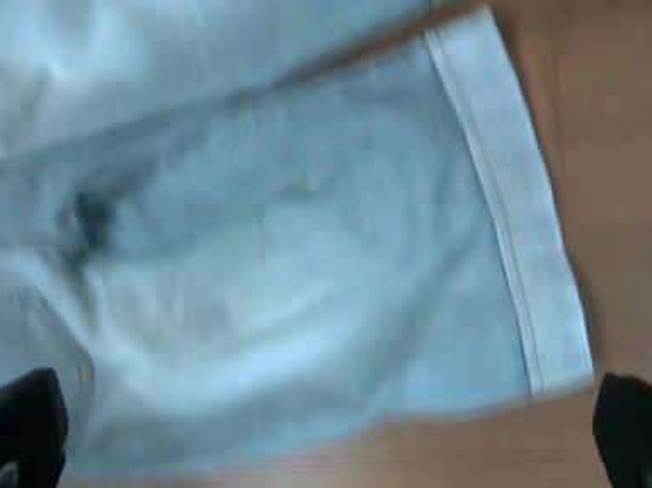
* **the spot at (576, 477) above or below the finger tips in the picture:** below
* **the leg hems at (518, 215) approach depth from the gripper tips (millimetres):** 189
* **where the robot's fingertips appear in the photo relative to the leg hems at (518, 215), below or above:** below
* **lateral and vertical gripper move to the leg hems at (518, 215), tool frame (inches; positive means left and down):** (-3.6, 2.3)
